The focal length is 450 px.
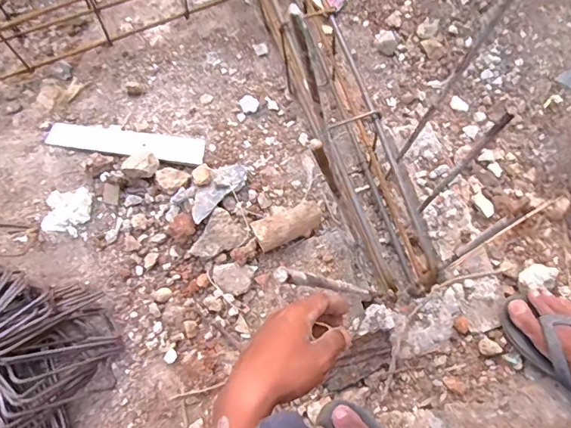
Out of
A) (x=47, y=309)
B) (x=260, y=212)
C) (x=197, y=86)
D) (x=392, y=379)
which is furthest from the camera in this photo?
(x=197, y=86)

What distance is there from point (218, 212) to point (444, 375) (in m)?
0.420

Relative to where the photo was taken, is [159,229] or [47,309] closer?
[47,309]

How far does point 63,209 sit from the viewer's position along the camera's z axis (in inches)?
27.79

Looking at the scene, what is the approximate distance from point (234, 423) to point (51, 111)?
2.193 feet

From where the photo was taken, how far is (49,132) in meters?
0.757

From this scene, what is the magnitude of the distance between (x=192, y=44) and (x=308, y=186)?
0.383 metres

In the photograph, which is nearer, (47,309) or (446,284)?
(47,309)

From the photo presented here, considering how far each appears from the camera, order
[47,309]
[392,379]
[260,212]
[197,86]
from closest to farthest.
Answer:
[47,309] < [392,379] < [260,212] < [197,86]

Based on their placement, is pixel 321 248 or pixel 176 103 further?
pixel 176 103

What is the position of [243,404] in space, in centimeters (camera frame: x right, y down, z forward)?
(-3.4, 15.5, 36.7)

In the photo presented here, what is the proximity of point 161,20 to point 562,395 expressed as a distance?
0.950m

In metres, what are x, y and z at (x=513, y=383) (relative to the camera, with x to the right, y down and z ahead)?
(0.332, 0.246, 0.655)

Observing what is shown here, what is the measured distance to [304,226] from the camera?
2.330 feet

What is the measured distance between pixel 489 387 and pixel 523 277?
172mm

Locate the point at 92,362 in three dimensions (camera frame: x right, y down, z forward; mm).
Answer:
(-270, 208, 627)

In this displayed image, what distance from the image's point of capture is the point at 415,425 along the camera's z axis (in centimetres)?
63.4

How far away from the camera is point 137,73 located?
858 millimetres

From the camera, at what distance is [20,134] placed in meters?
0.758

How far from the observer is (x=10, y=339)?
0.554 m

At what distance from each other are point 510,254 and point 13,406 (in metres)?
0.737

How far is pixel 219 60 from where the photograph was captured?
2.872 feet

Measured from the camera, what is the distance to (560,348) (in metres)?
0.605
